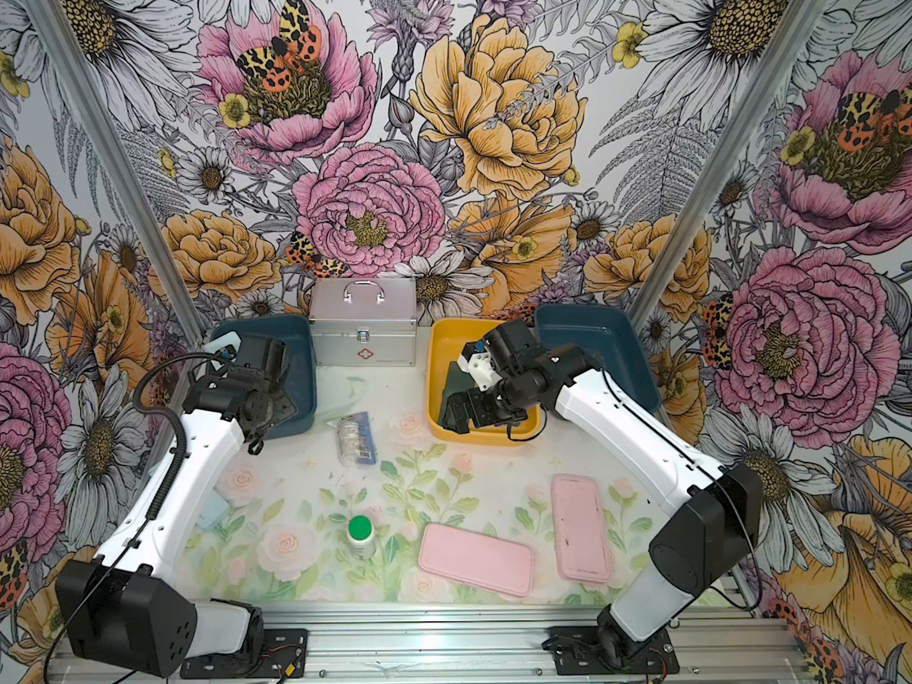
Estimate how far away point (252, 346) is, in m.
0.611
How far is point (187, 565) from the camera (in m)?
0.850
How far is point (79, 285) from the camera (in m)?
0.813
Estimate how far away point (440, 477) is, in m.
0.967
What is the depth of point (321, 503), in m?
0.929
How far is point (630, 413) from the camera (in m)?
0.522
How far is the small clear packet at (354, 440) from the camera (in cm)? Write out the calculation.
True span ≈ 12.2 cm
Opposite edges: (346, 414), (361, 465)
Apparent span = √((361 − 346)² + (465 − 414)²) = 53 px
Focal length ≈ 450 px
Distance = focal length × true span ÷ apparent span = 450 × 12.2 ÷ 53 = 103.6 cm
